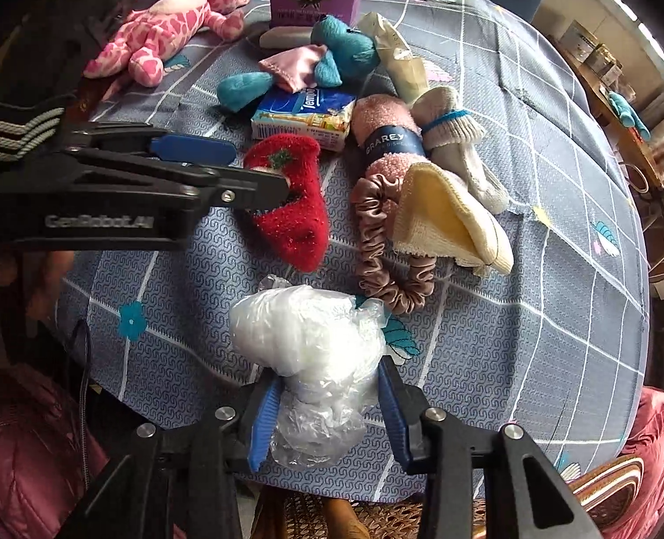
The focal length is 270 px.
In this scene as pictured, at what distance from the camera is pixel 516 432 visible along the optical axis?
0.06 meters

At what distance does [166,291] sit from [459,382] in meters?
0.21

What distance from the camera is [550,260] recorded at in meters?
0.20

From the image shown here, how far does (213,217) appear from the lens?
0.16 metres

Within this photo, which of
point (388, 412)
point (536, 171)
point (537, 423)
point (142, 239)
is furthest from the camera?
point (536, 171)

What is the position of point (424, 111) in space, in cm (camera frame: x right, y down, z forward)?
(7.2, -12.5, 17.9)

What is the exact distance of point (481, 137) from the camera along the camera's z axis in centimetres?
17.0

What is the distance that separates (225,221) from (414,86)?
18.7 centimetres

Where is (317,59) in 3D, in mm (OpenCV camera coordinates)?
(-11, -177, 177)

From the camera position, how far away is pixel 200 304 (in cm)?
15.2

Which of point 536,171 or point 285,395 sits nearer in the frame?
point 285,395

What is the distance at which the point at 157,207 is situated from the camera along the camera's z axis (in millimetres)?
63

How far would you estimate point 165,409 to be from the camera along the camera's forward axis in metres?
0.14

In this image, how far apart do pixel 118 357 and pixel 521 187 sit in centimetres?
37.9

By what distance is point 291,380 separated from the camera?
98mm

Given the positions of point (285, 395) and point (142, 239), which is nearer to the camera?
point (142, 239)

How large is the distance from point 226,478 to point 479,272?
0.19m

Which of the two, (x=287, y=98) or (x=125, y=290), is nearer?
(x=125, y=290)

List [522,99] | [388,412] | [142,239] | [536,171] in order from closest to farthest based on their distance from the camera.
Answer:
[142,239] < [388,412] < [536,171] < [522,99]

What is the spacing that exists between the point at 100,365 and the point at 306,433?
0.17 meters

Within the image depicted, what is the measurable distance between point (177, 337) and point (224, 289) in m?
0.05

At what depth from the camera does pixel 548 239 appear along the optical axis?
0.633ft

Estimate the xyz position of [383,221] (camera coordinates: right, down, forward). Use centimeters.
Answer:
(2.8, -2.6, 14.4)
